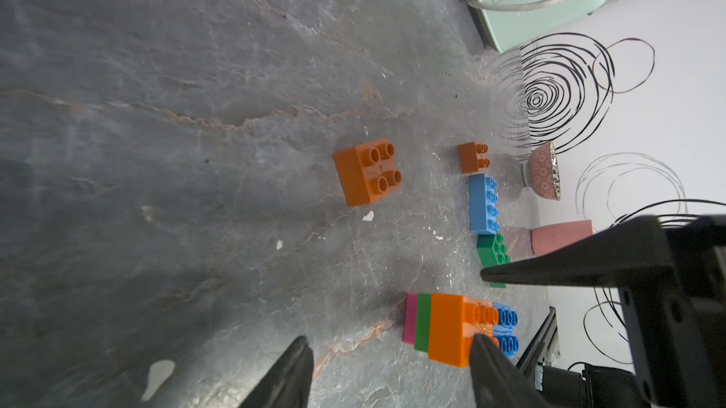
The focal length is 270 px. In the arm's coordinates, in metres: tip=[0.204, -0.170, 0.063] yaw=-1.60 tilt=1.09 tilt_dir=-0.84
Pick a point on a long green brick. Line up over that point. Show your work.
Long green brick: at (423, 298)
Going straight down, the gripper lands at: (291, 318)
Offset right in the image ≈ 0.074 m
Offset up in the image ≈ 0.001 m
Image right, in the arm's axes = (cos(yaw), sin(yaw)) = (cos(-1.60), sin(-1.60)) = (-0.029, -1.000)
Image up, in the arm's axes = (-sin(yaw), cos(yaw)) = (1.000, -0.029)
Move = offset right × image right + offset up × image up = 0.074 × (-0.029, -1.000) + 0.001 × (1.000, -0.029) = (-0.001, -0.074) m
Target = tip + move = (0.204, -0.170) + (-0.001, -0.074) = (0.203, -0.244) m
Distance to move = √((-0.001)² + (-0.074)²) = 0.074 m
Already lined up (within 0.02 m)? 0.074 ≥ 0.02, so no
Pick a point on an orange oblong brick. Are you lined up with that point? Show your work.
Orange oblong brick: at (369, 175)
Going straight down, the gripper lands at: (291, 318)
Offset right in the image ≈ 0.033 m
Offset up in the image ≈ 0.068 m
Image right, in the arm's axes = (cos(yaw), sin(yaw)) = (cos(-1.60), sin(-1.60)) = (-0.029, -1.000)
Image up, in the arm's axes = (-sin(yaw), cos(yaw)) = (1.000, -0.029)
Move = offset right × image right + offset up × image up = 0.033 × (-0.029, -1.000) + 0.068 × (1.000, -0.029) = (0.067, -0.035) m
Target = tip + move = (0.204, -0.170) + (0.067, -0.035) = (0.271, -0.205) m
Distance to move = √(0.067² + (-0.035)²) = 0.076 m
Lined up (within 0.02 m)? 0.076 ≥ 0.02, so no
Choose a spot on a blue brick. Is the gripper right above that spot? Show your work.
Blue brick: at (484, 214)
Going straight down, the gripper lands at: (291, 318)
Offset right in the image ≈ 0.230 m
Offset up in the image ≈ 0.062 m
Image right, in the arm's axes = (cos(yaw), sin(yaw)) = (cos(-1.60), sin(-1.60)) = (-0.029, -1.000)
Image up, in the arm's axes = (-sin(yaw), cos(yaw)) = (1.000, -0.029)
Move = offset right × image right + offset up × image up = 0.230 × (-0.029, -1.000) + 0.062 × (1.000, -0.029) = (0.055, -0.232) m
Target = tip + move = (0.204, -0.170) + (0.055, -0.232) = (0.259, -0.402) m
Distance to move = √(0.055² + (-0.232)²) = 0.238 m
Lined up (within 0.02 m)? 0.238 ≥ 0.02, so no
